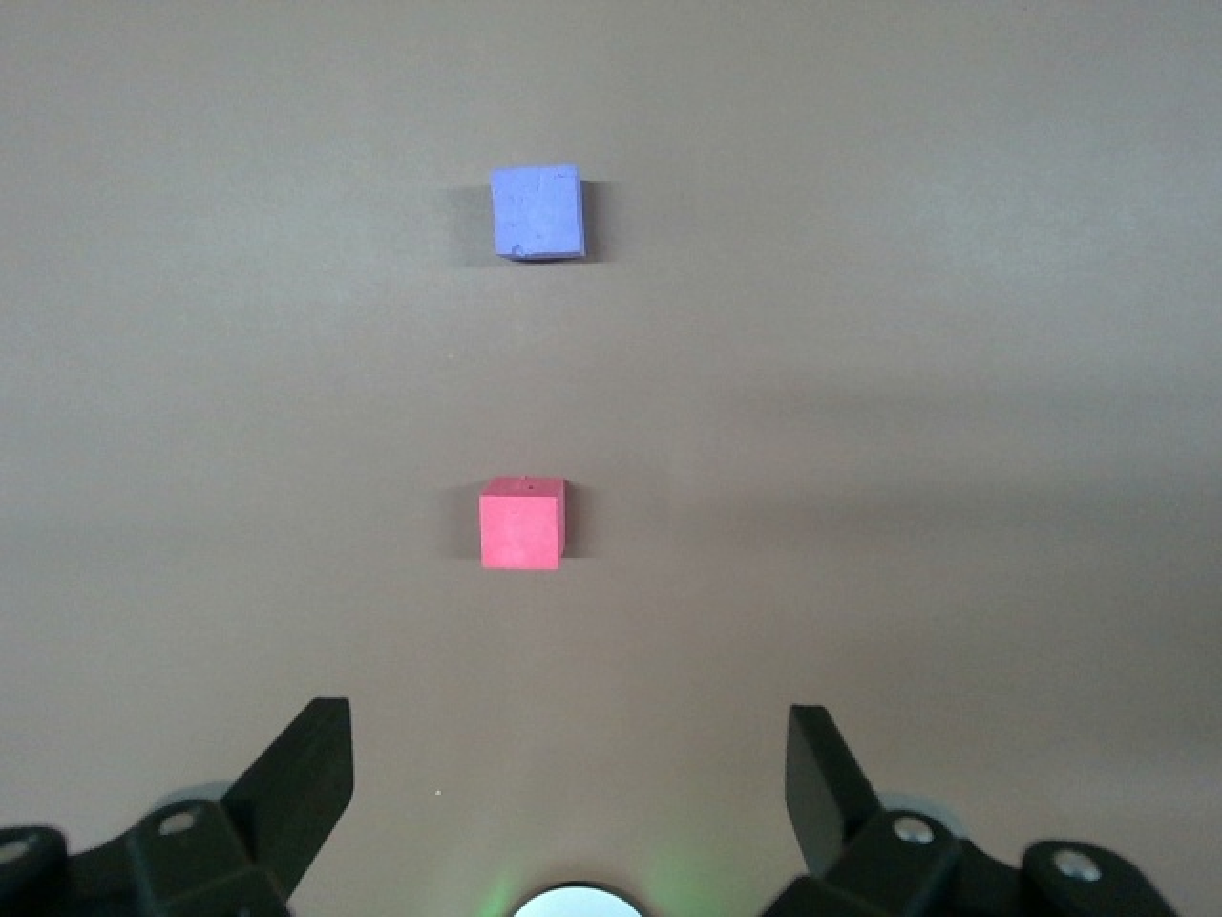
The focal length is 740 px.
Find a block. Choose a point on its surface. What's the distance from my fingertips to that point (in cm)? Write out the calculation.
Where the fingertips would meet: at (570, 746), depth ≈ 16.4 cm
Block: at (537, 199), depth ≈ 52.0 cm
Ahead = object depth − fingertip depth = 52.0 − 16.4 = 35.6 cm
Right of the fingertips ≈ -4.6 cm
Down from the fingertips ≈ -25.0 cm
Straight-line distance = √(ahead² + right² + down²) = √(35.6² + (-4.6)² + (-25.0)²) = 43.7 cm
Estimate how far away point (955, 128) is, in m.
0.562
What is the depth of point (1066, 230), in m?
0.576
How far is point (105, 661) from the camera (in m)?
0.664
